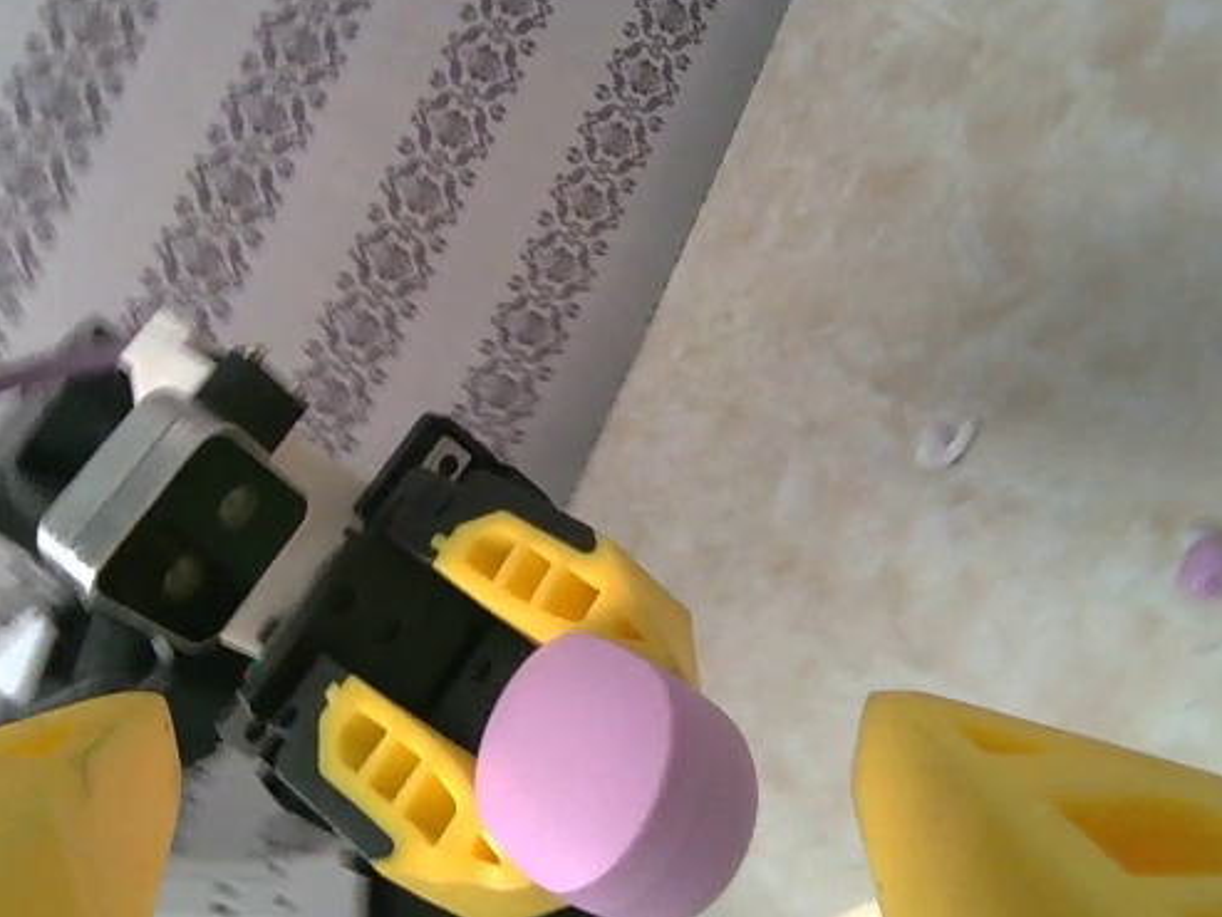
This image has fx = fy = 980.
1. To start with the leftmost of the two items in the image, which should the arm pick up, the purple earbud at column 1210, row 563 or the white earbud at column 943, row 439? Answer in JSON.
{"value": "the white earbud"}
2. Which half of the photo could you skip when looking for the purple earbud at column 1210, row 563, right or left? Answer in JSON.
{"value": "left"}
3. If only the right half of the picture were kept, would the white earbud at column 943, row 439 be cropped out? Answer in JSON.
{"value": "no"}
